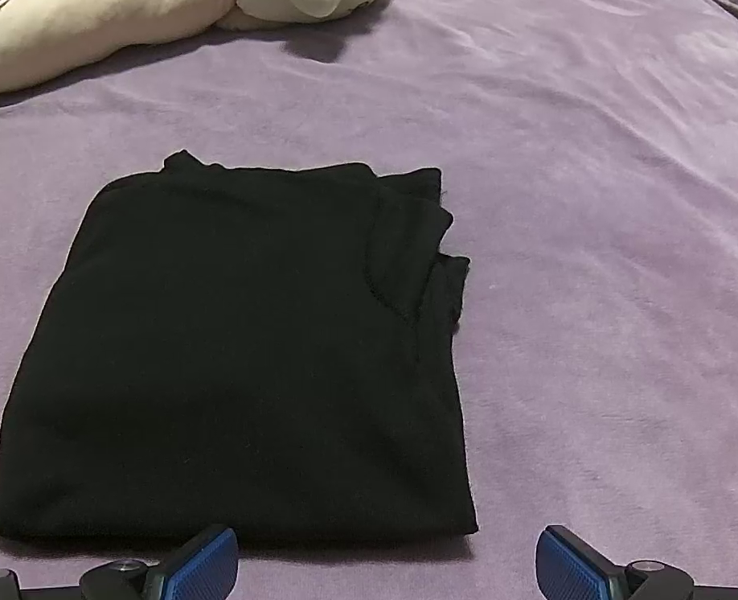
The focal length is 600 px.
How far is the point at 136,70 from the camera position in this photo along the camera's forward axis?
60.7 centimetres

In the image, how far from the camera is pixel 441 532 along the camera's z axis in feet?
0.712

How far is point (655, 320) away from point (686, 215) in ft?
0.356

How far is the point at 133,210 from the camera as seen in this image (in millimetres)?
363

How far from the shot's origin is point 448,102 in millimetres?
478

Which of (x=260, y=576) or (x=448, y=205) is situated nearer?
(x=260, y=576)

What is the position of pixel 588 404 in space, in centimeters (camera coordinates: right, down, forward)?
(10.4, 4.7, 26.7)

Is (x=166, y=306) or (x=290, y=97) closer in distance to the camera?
(x=166, y=306)

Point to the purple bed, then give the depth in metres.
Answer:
(659, 269), 0.330 metres

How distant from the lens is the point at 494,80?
498 mm

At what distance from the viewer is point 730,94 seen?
495 millimetres

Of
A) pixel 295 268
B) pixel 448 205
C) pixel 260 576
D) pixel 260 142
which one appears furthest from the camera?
pixel 260 142

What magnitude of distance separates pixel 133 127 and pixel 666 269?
0.455 meters

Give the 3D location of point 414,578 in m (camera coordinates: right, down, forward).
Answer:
(0.018, 0.108, 0.216)

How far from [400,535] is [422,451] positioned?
3.4 centimetres

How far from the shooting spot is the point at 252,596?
214 mm

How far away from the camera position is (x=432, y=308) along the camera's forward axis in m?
0.283

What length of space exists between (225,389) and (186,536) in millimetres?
65
